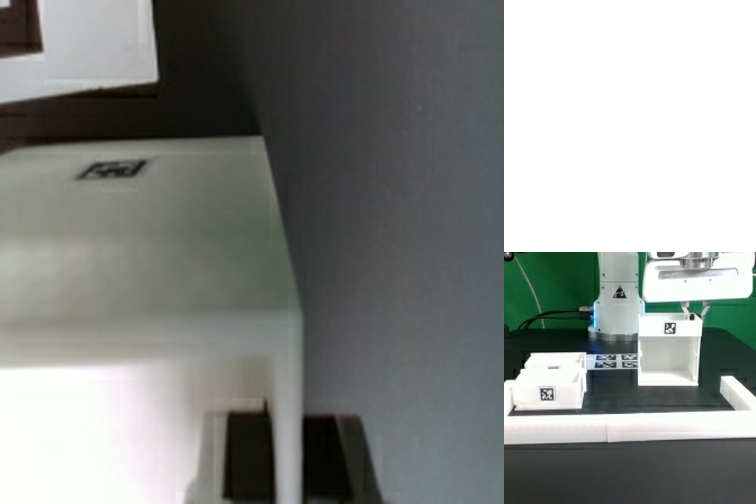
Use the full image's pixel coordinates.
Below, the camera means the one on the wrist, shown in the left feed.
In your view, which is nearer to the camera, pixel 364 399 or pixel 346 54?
pixel 346 54

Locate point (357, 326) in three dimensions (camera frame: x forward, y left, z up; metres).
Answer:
(0.192, -0.055, -0.022)

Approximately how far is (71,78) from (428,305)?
0.604ft

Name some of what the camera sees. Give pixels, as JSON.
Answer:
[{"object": "shell", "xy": [153, 247]}]

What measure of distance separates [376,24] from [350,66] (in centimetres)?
1.5

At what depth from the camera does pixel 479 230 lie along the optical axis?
186 millimetres

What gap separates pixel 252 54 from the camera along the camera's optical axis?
169 millimetres

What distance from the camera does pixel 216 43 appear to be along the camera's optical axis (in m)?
0.168

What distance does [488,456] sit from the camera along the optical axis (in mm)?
207

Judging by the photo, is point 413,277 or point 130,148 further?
point 413,277

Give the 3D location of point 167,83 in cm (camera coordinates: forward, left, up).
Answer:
(17.0, 3.9, 4.4)

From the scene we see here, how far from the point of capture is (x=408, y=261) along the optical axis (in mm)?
187

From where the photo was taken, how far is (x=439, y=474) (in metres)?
0.208

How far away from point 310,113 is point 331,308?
57 mm

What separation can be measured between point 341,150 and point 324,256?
0.100ft

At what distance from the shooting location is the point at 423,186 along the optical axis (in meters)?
0.181

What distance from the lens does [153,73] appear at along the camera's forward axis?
0.169 m
